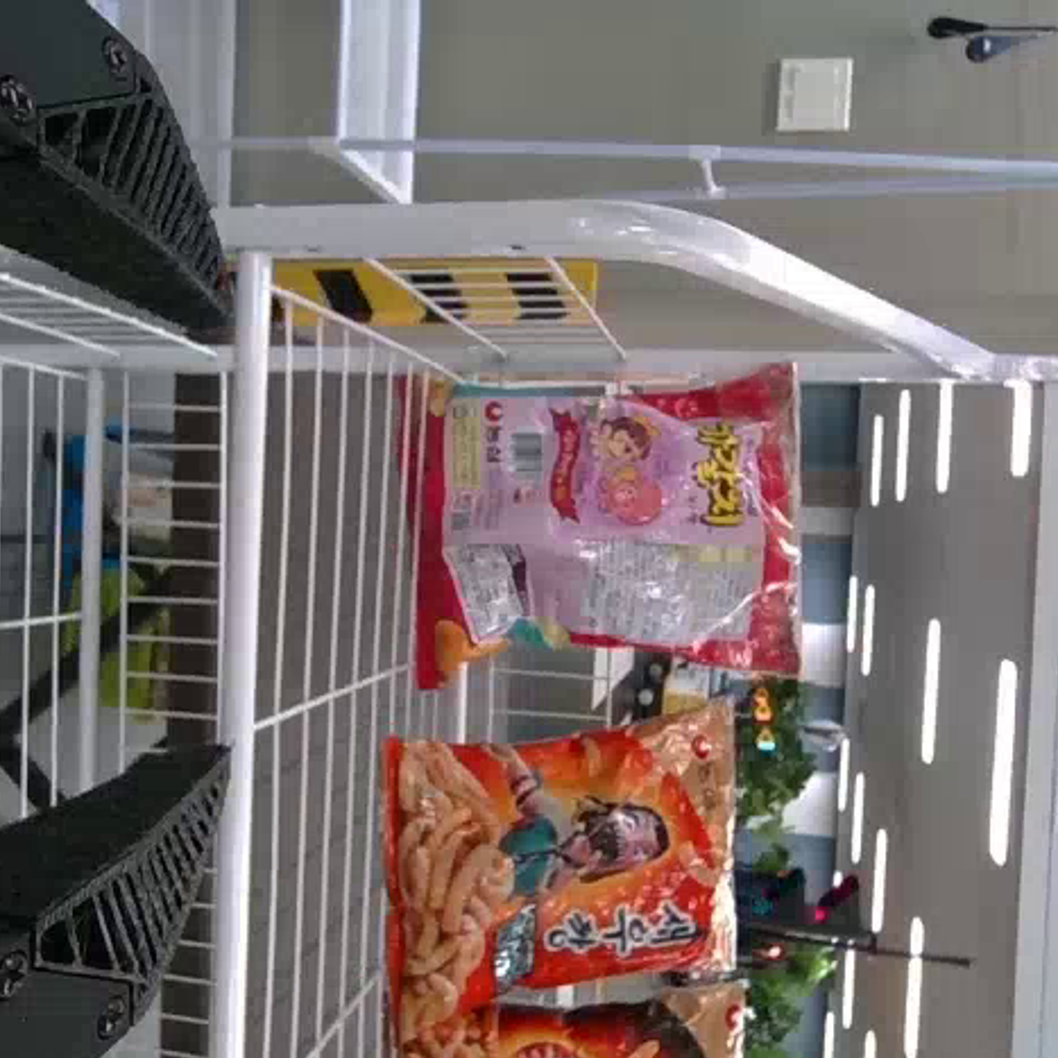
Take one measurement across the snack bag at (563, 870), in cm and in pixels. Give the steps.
Real size ≈ 19.6 cm
Edge pixels: (388, 891), (732, 850)
Size in the image = sqrt((732 - 388)^2 + (891 - 850)^2) = 346 px
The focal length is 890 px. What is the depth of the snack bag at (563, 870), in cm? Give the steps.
Depth = focal length * real size / size in the image = 890 * 19.6 / 346 = 50.4 cm
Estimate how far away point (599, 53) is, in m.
1.55
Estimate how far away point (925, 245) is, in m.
1.43
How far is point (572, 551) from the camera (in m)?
0.54
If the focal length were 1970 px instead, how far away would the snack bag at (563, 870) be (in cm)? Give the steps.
Depth = focal length * real size / size in the image = 1970 * 19.6 / 346 = 111.6 cm
